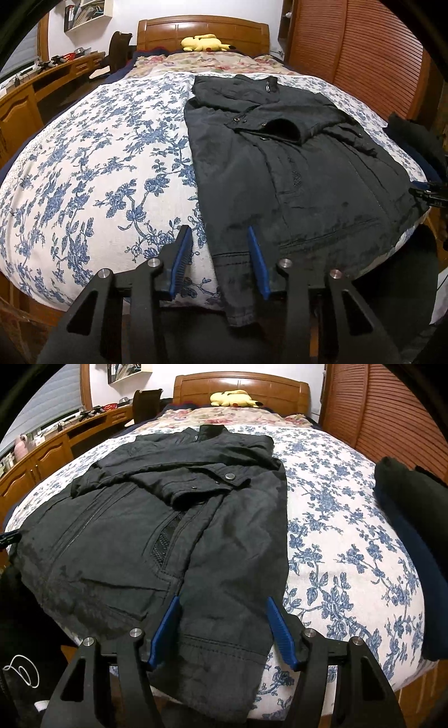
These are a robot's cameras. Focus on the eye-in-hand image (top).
z offset the surface at (173, 73) from the black jacket @ (294, 174) (cm) = 44.4
direct distance the black jacket @ (294, 174)–the bed @ (98, 168) (cm) = 23.9
the surface at (265, 149) or the surface at (294, 89) in front = surface at (265, 149)
straight-line distance the surface at (294, 89) to the surface at (176, 249) (cm) = 68.5
the bed @ (98, 168) depth from viewpoint (cm) = 18.4
the surface at (267, 212) observed depth (cm) = 13.7
the surface at (176, 249) observed depth (cm) = 8.7
